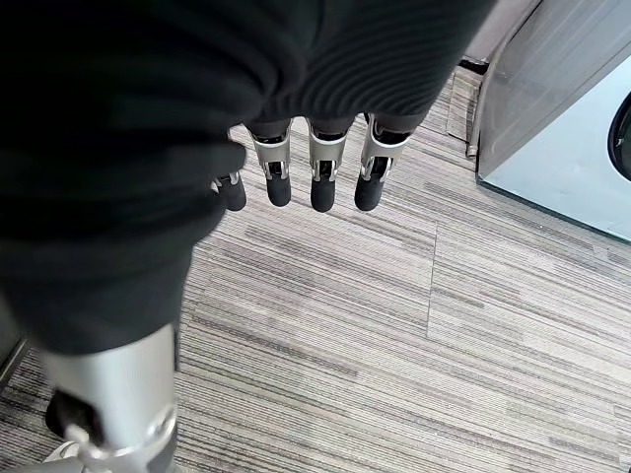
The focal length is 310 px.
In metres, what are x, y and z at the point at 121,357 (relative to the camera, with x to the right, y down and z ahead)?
(-0.034, 0.020, 0.058)

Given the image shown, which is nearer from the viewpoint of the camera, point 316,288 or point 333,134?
point 333,134

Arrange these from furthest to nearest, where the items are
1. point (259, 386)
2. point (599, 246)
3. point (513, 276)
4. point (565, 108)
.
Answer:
point (599, 246)
point (513, 276)
point (565, 108)
point (259, 386)

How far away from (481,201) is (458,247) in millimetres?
176

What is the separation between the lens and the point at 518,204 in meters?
0.84

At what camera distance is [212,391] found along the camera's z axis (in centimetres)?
52.2

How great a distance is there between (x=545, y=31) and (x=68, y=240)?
1099 mm

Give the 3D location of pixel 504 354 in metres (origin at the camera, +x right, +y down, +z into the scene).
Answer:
(0.422, 0.213, 0.644)

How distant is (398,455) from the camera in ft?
1.73

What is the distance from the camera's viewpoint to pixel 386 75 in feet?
0.24

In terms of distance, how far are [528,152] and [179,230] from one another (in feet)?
2.81

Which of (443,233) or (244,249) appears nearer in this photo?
(244,249)

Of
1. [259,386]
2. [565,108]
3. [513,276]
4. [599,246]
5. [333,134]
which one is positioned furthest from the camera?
[599,246]

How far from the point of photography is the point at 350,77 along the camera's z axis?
0.07 meters

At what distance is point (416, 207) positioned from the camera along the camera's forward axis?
76.8 cm

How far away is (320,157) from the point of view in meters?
0.16

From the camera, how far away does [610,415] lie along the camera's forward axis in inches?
24.90

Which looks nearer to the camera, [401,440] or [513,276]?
[401,440]

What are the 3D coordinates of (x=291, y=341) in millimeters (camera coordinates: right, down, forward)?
(-17, 168, 578)

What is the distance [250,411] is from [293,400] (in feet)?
0.24

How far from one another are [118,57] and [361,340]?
2.004 ft

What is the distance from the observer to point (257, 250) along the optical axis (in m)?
0.64

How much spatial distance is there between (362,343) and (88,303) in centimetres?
59.4
